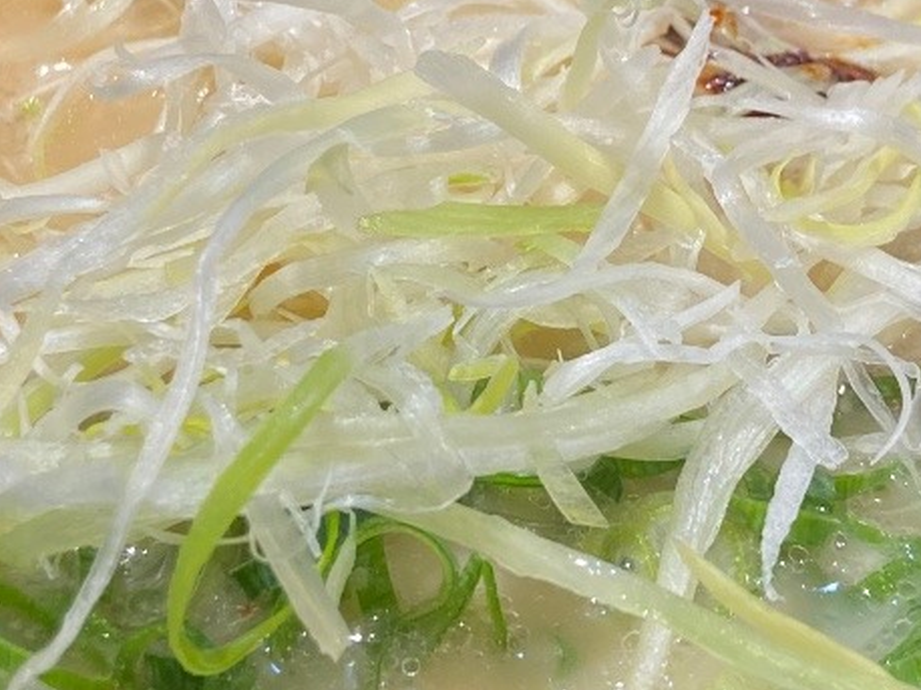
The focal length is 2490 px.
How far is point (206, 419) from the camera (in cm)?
28.2
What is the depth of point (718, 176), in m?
0.299
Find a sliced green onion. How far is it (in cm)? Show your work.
Location: (230, 511)
Edge pixels: (181, 664), (334, 347)
Apparent size = √((334 - 181)² + (664 - 347)²) = 352 px
Actual size ≈ 3.8 cm
Depth = focal length · actual size / apparent size = 2490 · 3.8 / 352 = 26.9 cm
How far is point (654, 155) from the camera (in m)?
0.296
